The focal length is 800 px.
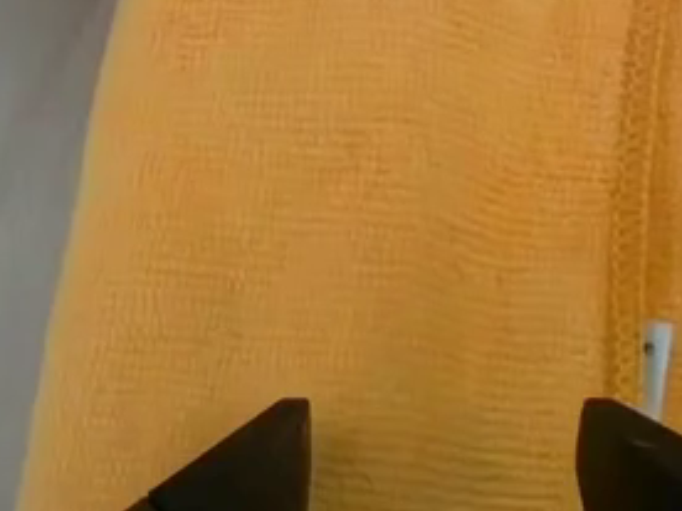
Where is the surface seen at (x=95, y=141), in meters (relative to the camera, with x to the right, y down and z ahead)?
(-0.041, -0.019, 0.136)

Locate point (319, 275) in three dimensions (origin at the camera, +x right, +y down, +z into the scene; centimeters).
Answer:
(-0.3, 0.3, 12.4)

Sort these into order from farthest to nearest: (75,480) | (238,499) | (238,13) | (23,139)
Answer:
(23,139) → (238,13) → (75,480) → (238,499)

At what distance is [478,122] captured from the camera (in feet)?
0.430

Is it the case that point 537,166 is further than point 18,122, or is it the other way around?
point 18,122

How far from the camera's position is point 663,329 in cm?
12.1

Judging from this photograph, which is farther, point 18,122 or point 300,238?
point 18,122

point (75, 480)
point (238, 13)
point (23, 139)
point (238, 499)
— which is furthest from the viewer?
point (23, 139)

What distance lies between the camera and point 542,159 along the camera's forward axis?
0.424 ft

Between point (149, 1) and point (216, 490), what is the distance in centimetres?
9.5

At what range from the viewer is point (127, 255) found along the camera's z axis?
12.7 centimetres

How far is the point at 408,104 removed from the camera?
0.433 feet

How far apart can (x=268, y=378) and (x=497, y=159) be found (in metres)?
0.051

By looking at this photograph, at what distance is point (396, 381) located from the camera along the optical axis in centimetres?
12.1

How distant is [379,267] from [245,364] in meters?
0.025

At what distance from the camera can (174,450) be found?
0.117 meters

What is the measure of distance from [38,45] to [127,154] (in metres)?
0.049

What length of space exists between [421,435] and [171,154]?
0.197ft

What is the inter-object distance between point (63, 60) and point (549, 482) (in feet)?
0.403

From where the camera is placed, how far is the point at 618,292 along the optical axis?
122 millimetres

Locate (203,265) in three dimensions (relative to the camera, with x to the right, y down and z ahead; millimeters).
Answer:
(-21, 2, 125)

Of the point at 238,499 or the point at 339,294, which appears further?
the point at 339,294

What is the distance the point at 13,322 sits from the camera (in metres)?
0.147
